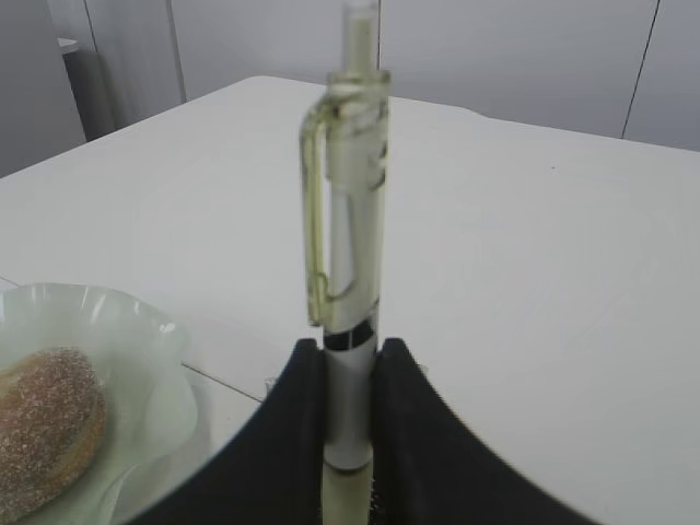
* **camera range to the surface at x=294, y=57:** 101.8 cm
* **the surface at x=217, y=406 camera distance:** 35.2 cm
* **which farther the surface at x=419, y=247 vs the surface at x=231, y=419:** the surface at x=419, y=247
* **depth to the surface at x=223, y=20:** 105.2 cm
